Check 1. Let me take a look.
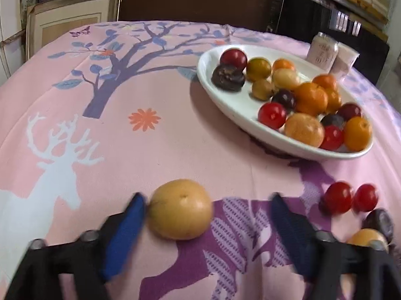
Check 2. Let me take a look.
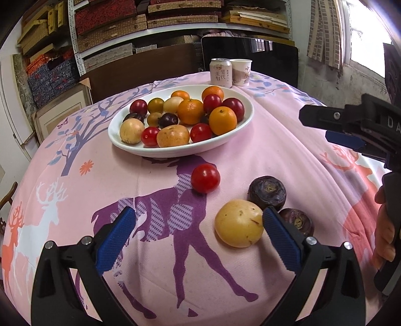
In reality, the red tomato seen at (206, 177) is 1.2 inches wide.
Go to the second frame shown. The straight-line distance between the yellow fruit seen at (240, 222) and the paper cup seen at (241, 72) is 17.1 inches.
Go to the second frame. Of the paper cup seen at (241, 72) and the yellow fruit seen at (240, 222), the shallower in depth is the yellow fruit.
